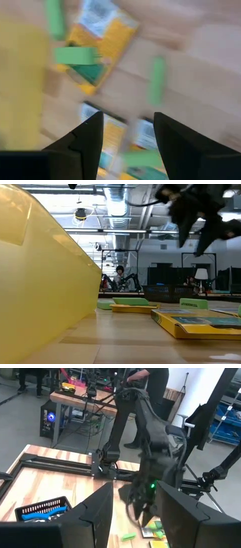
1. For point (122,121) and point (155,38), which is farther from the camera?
point (122,121)
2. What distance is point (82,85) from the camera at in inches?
8.9 inches
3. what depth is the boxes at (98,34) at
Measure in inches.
7.8 inches
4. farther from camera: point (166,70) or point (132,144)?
point (132,144)
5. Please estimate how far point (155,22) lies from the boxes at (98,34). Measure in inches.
2.7 inches
